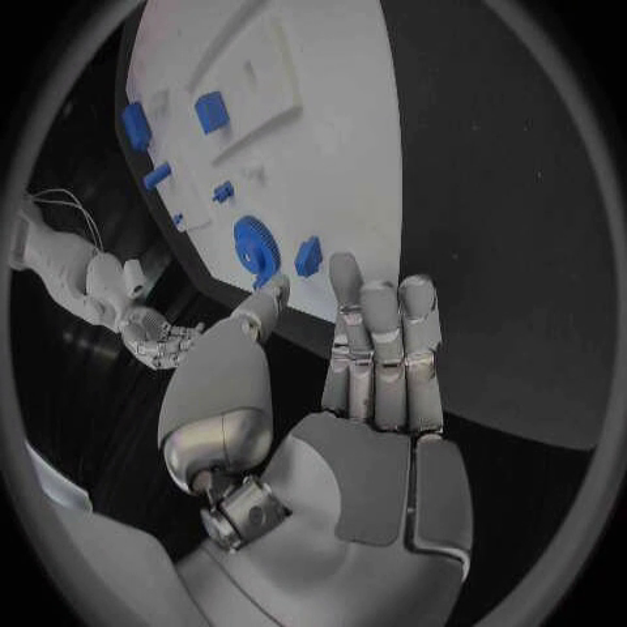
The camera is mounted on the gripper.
Prompt: Would the point at (221,167) be more than 11 inches from the camera in this shot?
Response: no

Prompt: Find the distance between the point at (256,174) and the camera. Measure in inches. Use a full sentence.
Response: From the lens, the point at (256,174) is about 4.5 inches away.

Prompt: What is the distance between the camera and the point at (397,252)? Measure in inches. Use a full sentence.
Response: By my estimate, the point at (397,252) is 4.1 inches from the camera.

Prompt: The point at (401,158) is it farther from camera than the point at (217,204)?
Response: no

